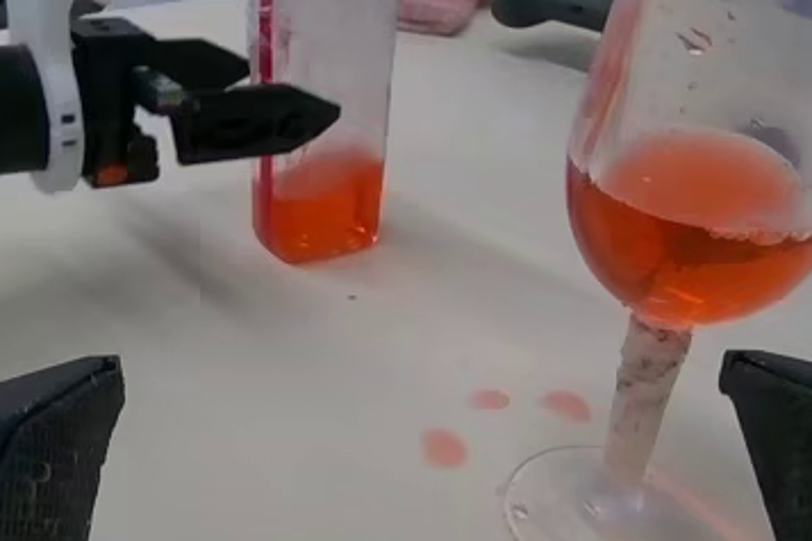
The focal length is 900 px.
Prompt: If this photo were cut into a left photo and a right photo, which one, right or left, would the drink mostly fit into?
Response: Right.

Prompt: To slide the bottle @ [324, 21] horizontally in the image until it touches the drink, which way does the bottle @ [324, 21] move, left or right?
Response: Right.

Prompt: Cutting a taut straight cable from the camera to each object, which object, the drink or the bottle @ [324, 21], gets the shorter cable?
Response: The drink.

Prompt: Adding atmospheric haze in post, where far objects fade toward gray, which of the bottle @ [324, 21] or the drink would keep more of its original color?
Response: The drink.

